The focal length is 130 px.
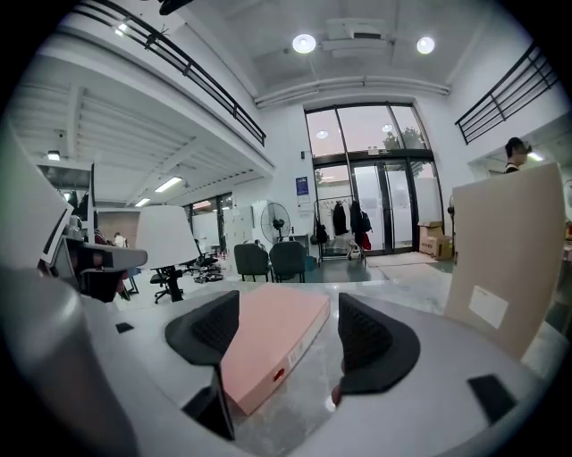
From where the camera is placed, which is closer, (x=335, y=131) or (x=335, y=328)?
(x=335, y=328)

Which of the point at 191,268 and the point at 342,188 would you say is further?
the point at 191,268

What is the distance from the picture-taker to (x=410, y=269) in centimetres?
194.7

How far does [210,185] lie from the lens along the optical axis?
4064 mm

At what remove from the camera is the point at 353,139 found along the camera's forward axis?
3.084 metres

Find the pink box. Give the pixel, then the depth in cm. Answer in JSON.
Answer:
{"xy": [269, 344], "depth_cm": 19.7}

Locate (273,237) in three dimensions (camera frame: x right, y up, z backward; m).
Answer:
(-0.333, -0.257, -3.086)

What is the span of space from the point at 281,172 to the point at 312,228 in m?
1.667

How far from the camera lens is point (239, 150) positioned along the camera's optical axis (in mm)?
2085

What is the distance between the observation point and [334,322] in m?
0.306

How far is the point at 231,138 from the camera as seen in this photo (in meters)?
1.862

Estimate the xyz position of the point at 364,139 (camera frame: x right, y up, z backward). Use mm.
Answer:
(2054, 2367, -3004)

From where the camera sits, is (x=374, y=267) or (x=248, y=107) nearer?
(x=374, y=267)

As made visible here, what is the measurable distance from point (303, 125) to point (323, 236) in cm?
305.5

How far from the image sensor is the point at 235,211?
11.027ft

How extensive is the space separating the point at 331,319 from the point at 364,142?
4167 mm

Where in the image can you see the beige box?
[509, 259]

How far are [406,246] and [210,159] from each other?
5.190 m

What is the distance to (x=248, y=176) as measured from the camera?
3.618 m
